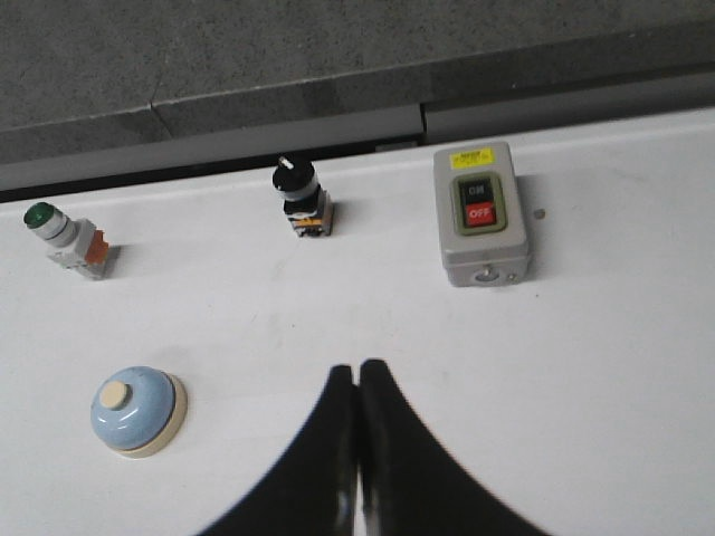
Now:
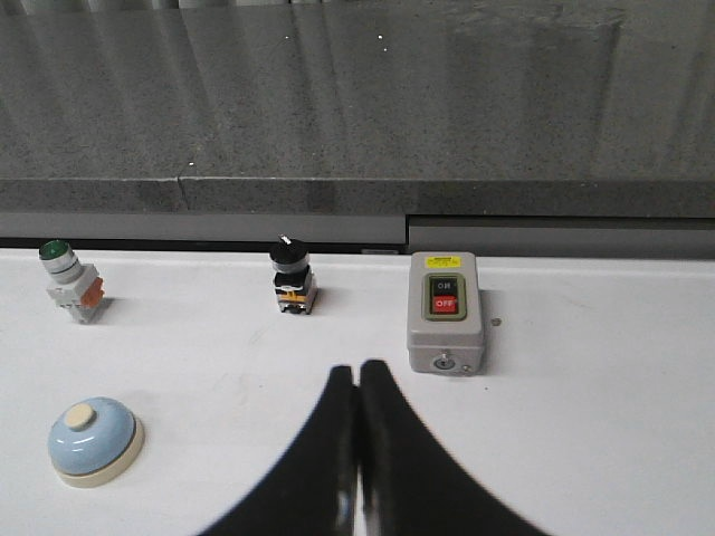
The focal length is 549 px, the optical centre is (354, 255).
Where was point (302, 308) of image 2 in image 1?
[320, 231]
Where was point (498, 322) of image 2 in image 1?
[542, 214]
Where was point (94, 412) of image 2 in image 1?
[128, 387]
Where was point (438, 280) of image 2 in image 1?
[468, 184]
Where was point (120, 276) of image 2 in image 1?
[120, 219]
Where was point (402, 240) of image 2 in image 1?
[419, 129]
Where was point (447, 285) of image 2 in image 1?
[480, 189]
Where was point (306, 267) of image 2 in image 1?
[316, 187]
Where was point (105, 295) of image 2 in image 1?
[111, 245]
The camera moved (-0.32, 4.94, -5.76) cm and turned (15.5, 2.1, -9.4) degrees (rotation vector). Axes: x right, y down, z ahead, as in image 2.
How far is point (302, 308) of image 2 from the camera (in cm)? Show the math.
In image 1: (320, 231)
Lens distortion: small
Corrected for the turn = (320, 231) rotated by (-15.5, -2.1, 9.4) degrees = (291, 374)
Parallax in y = 374 - 308 = 66 px
Pixels from centre = 374 - 255 = 119 px
Depth = (focal length × move down - pixels from centre × move ahead) / parallax = (549 × 4.94 - 119 × (-5.76)) / 66 = (2712.06 - (-685.44)) / 66 = 3397.5 / 66 = 51.5 cm
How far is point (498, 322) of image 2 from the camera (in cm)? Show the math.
In image 1: (542, 214)
Lens distortion: small
Corrected for the turn = (542, 214) rotated by (-15.5, -2.1, 9.4) degrees = (516, 393)
Parallax in y = 393 - 322 = 71 px
Pixels from centre = 393 - 255 = 138 px
Depth = (focal length × move down - pixels from centre × move ahead) / parallax = (549 × 4.94 - 138 × (-5.76)) / 71 = (2712.06 - (-794.88)) / 71 = 3506.94 / 71 = 49.4 cm
